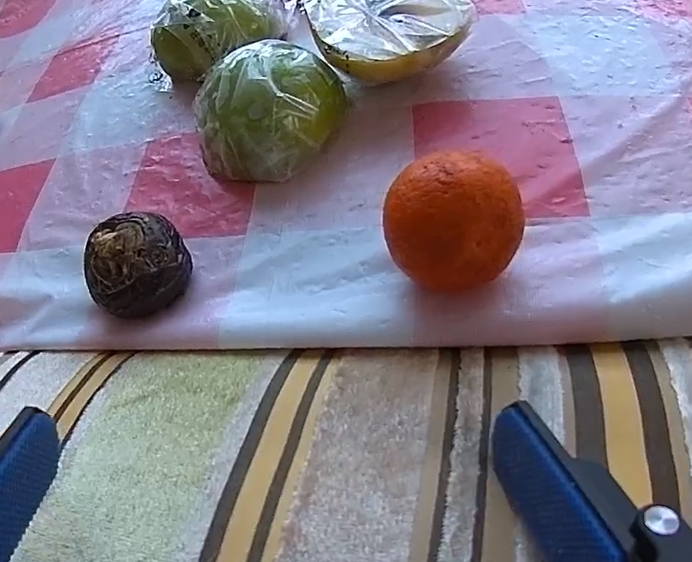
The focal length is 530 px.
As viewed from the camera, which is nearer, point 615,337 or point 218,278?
point 615,337

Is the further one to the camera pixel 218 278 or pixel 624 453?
pixel 218 278

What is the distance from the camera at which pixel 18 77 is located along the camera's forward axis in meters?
0.293

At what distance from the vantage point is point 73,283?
184mm

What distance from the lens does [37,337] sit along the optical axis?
0.173m

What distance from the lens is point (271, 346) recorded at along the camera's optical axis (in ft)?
0.507

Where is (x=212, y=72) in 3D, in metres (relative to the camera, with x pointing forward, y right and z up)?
(0.182, -0.048, 0.078)

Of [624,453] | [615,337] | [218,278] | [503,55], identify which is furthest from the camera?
[503,55]

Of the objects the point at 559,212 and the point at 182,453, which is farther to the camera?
the point at 559,212

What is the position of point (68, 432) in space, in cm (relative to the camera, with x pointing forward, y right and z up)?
(13.1, -7.7, -4.4)

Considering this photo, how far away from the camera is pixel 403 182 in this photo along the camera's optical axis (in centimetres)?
13.2

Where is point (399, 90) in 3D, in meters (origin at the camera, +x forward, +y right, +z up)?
(0.199, 0.022, 0.075)

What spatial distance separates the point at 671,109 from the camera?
16.8 cm

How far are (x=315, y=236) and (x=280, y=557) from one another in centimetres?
10.3

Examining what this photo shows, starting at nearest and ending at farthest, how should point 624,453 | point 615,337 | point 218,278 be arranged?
point 624,453
point 615,337
point 218,278

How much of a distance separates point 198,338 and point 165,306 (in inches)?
0.66

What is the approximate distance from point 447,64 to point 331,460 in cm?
16.0

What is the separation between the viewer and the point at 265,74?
16.9 centimetres

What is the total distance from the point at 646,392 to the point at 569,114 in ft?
0.342

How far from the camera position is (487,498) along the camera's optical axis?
106mm

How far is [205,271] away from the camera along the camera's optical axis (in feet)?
0.570

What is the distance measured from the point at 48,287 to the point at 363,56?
0.149 meters

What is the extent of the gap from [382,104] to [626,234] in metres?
0.103
